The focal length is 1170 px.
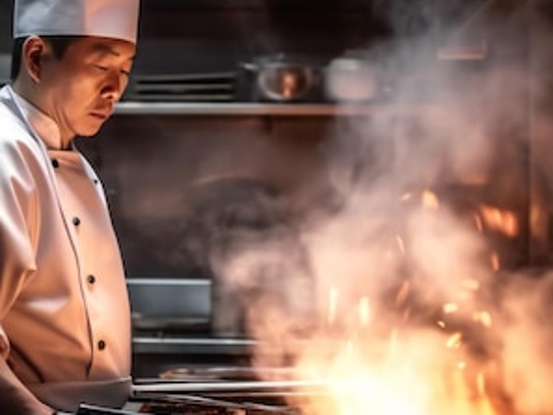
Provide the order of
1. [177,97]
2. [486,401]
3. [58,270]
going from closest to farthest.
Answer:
[58,270]
[486,401]
[177,97]

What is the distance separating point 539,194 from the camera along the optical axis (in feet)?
14.1

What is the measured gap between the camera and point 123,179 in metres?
5.08

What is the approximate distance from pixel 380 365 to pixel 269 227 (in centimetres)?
143

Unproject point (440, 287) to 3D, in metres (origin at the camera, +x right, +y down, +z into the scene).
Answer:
(0.61, 0.30, 4.43)

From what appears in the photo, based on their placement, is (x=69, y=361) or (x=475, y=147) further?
(x=475, y=147)

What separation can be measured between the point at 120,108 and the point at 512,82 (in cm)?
154

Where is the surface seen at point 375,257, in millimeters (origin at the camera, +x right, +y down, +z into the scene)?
(404, 206, 4869)

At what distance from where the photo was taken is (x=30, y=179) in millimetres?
2188

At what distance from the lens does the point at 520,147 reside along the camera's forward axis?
184 inches

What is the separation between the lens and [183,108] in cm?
453

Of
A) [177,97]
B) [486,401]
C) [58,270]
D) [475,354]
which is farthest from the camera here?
[177,97]

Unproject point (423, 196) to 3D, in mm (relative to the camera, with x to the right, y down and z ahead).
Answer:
(605, -47, 4897)

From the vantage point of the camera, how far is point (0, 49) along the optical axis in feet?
16.6

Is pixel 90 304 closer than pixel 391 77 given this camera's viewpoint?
Yes

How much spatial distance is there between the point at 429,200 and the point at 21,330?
9.47ft

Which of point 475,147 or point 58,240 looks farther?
point 475,147

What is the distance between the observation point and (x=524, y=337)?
12.5ft

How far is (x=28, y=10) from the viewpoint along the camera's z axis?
240 centimetres

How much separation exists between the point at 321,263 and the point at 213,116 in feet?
2.55

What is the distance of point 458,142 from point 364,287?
73 cm

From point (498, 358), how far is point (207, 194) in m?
2.01

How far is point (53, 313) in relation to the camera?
220cm
